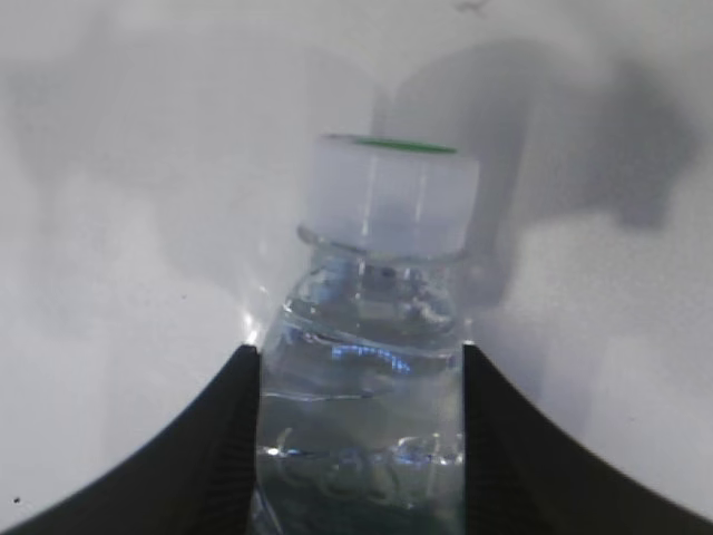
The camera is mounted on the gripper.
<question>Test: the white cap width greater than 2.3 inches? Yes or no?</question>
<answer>No</answer>
